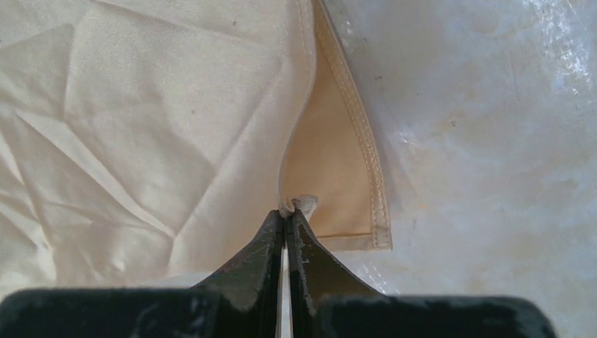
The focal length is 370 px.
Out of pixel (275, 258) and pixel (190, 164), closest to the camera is pixel (275, 258).
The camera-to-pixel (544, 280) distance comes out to 18 centimetres.
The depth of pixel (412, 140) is 16 centimetres.
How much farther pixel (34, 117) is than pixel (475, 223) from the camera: 4 centimetres.
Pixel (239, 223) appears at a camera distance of 22 centimetres.
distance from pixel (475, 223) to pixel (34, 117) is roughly 25 centimetres
